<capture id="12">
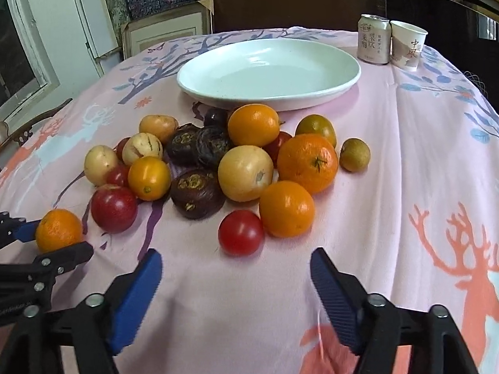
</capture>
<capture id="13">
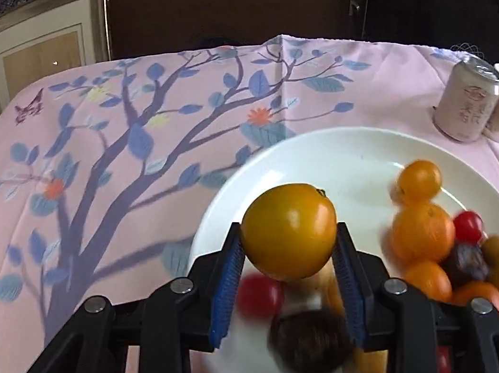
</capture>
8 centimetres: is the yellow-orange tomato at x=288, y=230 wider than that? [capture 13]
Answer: No.
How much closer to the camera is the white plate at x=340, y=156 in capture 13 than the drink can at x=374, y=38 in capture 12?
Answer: 6.8 centimetres.
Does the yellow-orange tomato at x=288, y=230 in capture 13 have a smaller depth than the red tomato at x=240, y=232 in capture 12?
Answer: Yes.
